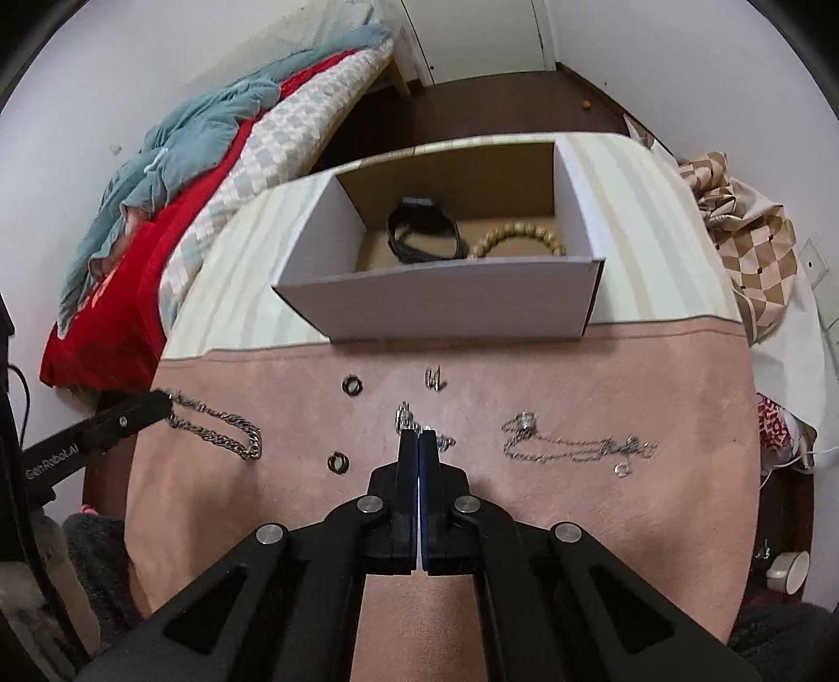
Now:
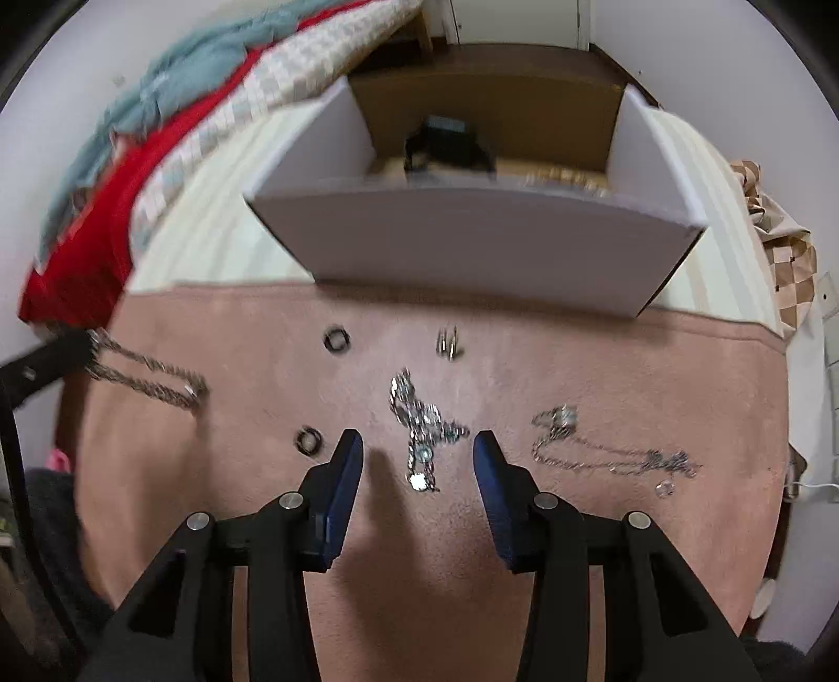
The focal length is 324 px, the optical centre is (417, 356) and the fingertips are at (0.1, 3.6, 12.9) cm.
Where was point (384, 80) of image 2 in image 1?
[362, 169]
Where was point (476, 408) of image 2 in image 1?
[459, 423]
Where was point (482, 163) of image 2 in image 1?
[449, 228]
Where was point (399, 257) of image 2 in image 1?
[389, 319]
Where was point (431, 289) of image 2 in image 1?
[418, 339]
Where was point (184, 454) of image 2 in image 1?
[232, 485]
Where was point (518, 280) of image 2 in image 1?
[479, 324]
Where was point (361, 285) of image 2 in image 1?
[365, 341]
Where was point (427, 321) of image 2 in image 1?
[418, 364]
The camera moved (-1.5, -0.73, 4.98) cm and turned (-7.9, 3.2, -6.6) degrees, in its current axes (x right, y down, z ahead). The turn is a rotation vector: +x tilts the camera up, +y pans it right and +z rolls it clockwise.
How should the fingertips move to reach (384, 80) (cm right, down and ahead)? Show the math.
Match in image 1: (362, 169)
Lens distortion: too large to triangulate
Depth ≈ 14.8 cm
Right of the camera ≈ -2.1 cm
Down from the camera ≈ -17.4 cm
Offset = (right, down, depth) − fingertips = (-2.1, -17.4, 14.8) − (0.1, 3.6, 12.9) = (-2.2, -21.0, 1.9) cm
Between the fingers? no
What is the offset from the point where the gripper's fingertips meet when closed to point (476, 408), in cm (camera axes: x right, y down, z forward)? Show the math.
Match in image 1: (459, 423)
Lens distortion: small
Corrected for the turn = (459, 423) rotated by (7.9, -3.2, 6.6) degrees = (435, 381)
Shift in x = 435 − 476 = -41 px
Pixels from centre = 435 − 417 = 18 px
Depth = (focal length × move right − pixels from centre × move ahead) / shift = (324 × (-1.5) − 18 × 4.98) / (-41) = (-486 − 89.64) / (-41) = -575.64 / (-41) = 14.0 cm
Right of the camera = (x − centre x) × depth / focal length = (476 − 417) × 14.0 / 324 = 2.5 cm
Down from the camera = (y − centre y) × depth / focal length = (408 − 356) × 14.0 / 324 = 2.2 cm
Offset = (right, down, depth) − fingertips = (2.5, 2.2, 14.0) − (0.1, 3.6, 12.9) = (2.4, -1.4, 1.1) cm
Between the fingers? maybe
